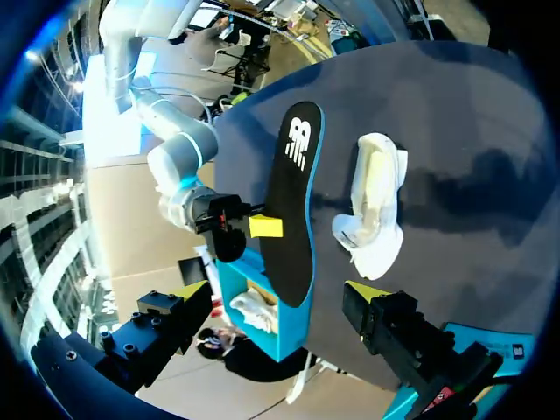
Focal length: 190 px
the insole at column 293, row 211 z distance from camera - 7.9 inches
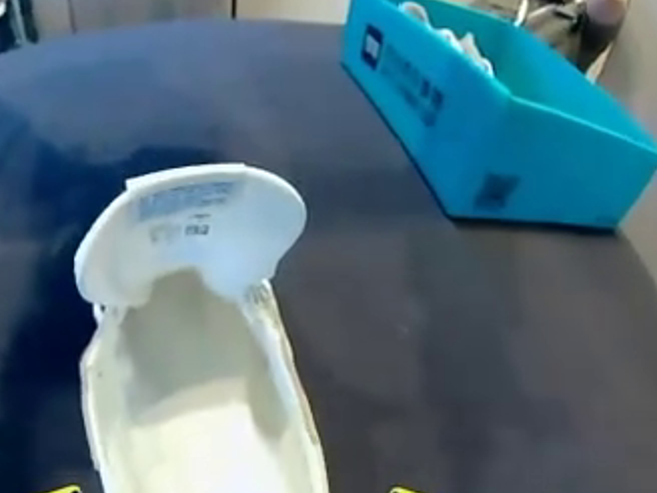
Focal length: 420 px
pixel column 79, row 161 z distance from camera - 14.6 inches
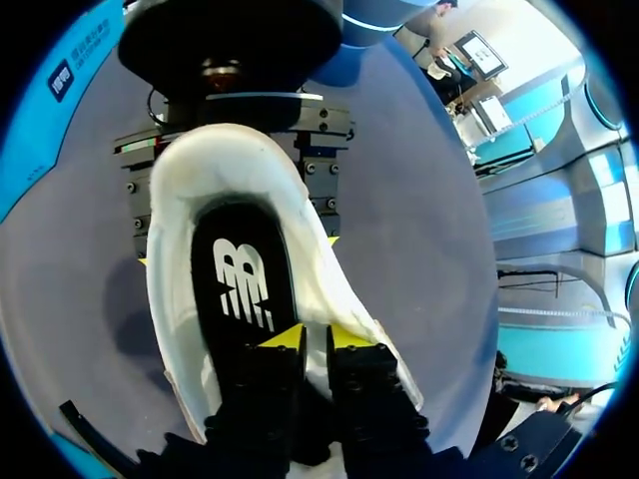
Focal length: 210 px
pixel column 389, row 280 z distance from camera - 7.7 inches
